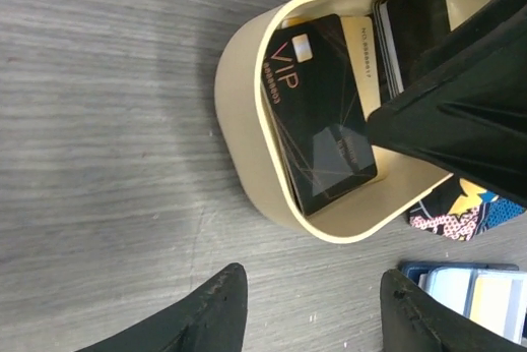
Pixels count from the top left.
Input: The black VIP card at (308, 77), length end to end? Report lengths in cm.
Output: 8.3 centimeters
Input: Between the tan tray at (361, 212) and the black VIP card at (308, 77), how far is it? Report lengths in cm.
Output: 6.8 centimeters
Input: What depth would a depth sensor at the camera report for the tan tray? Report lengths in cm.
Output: 21.4 centimeters
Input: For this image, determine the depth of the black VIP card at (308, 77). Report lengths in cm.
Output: 20.5 centimeters
